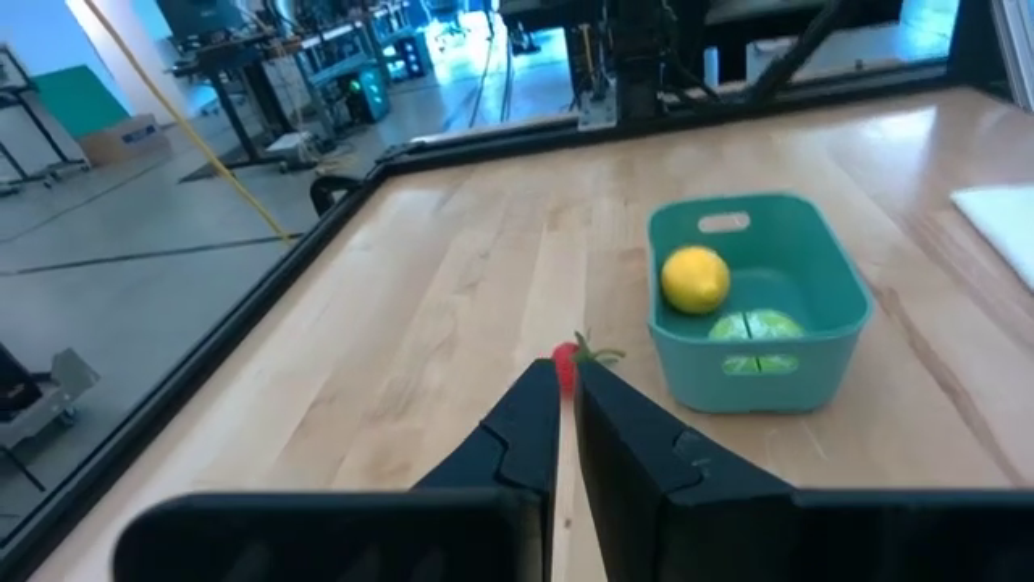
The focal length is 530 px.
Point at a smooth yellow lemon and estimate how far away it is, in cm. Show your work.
Position in the image: (695, 272)
Endpoints: (661, 280), (729, 280)
Size in the image = 729 − 661 = 68 px
Real size ≈ 4.1 cm
Depth = focal length × real size / size in the image = 530 × 4.1 / 68 = 32.0 cm
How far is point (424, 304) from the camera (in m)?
0.435
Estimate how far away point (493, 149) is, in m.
0.694
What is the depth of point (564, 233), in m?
0.486
